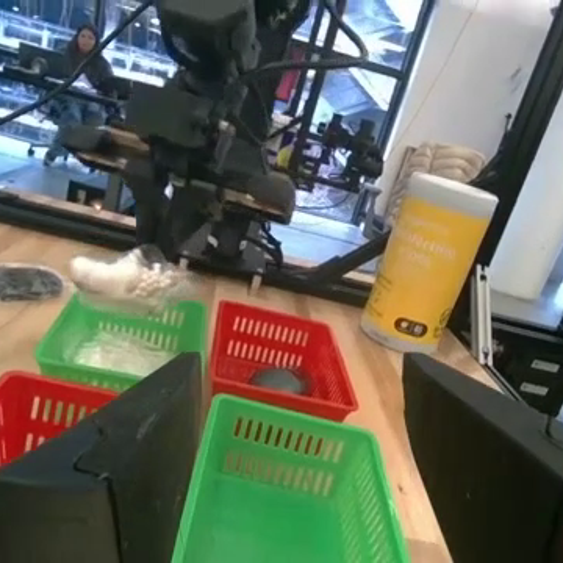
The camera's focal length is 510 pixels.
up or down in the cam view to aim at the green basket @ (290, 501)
down
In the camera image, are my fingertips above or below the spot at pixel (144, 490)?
above
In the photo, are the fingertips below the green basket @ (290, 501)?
no
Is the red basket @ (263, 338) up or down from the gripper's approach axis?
down
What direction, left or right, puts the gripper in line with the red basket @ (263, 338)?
left
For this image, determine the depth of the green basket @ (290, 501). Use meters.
roughly 0.344 metres
